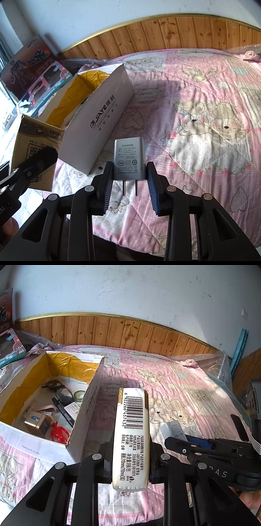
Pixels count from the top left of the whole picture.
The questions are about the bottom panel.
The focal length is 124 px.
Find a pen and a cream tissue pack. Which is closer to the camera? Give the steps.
Pen: pixel (63, 410), depth ~ 31.3 cm
Cream tissue pack: pixel (132, 410), depth ~ 8.8 cm
Compare the depths: 8.8 < 31.3
Answer: cream tissue pack
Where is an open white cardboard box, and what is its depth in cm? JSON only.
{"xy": [88, 393], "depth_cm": 23.9}
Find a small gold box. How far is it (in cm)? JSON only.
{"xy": [37, 422], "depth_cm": 22.4}
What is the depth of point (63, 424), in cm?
29.2
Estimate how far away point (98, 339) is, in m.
0.676
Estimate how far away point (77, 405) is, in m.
0.333
